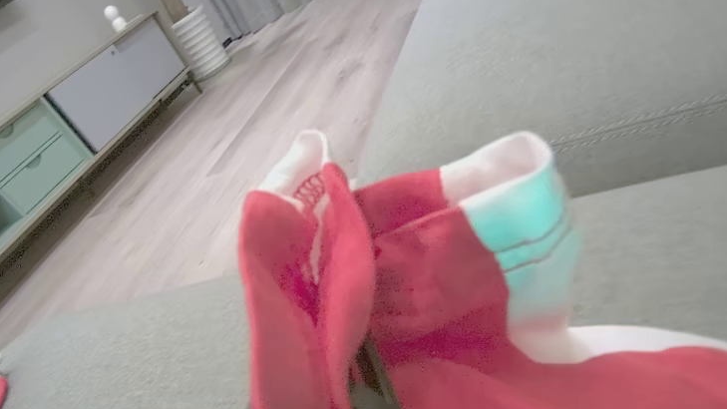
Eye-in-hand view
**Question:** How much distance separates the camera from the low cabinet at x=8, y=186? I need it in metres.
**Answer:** 1.854 metres

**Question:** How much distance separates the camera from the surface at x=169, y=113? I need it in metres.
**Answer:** 2.957 metres

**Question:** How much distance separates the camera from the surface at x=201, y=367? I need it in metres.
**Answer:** 0.287 metres

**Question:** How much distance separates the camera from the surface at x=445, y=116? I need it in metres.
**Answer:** 0.479 metres

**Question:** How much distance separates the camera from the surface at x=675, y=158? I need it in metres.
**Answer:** 0.374 metres

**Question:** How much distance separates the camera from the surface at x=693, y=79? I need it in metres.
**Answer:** 0.375 metres

